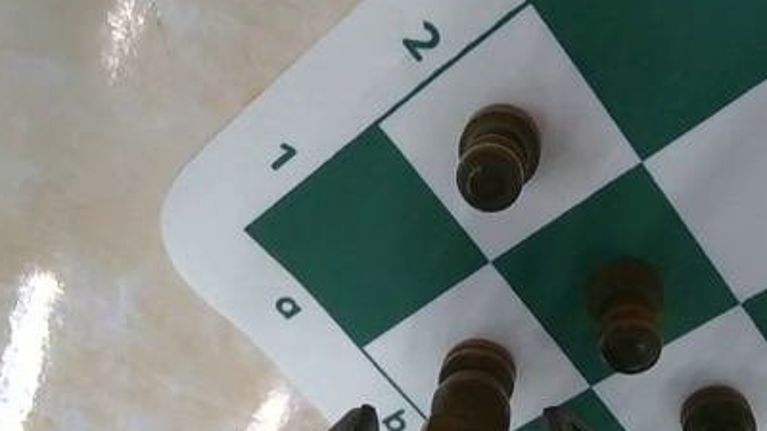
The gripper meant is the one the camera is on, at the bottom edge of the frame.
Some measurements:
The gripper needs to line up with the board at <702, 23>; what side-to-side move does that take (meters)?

Right 0.044 meters.

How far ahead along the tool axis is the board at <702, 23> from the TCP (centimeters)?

Approximately 4.6 centimeters.

